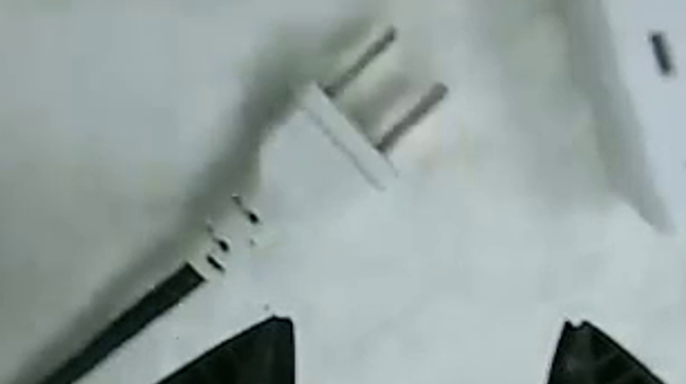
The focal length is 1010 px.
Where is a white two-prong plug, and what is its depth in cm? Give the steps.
Pixel: (325, 155)
Edges: (206, 231), (414, 88)
Size in the image = √((414 - 206)² + (231 - 88)²) = 252 px
Actual size ≈ 4.7 cm
Depth = focal length × actual size / size in the image = 1010 × 4.7 / 252 = 18.8 cm
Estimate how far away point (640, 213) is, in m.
0.183
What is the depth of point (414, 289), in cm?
19.3
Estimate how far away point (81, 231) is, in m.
0.189
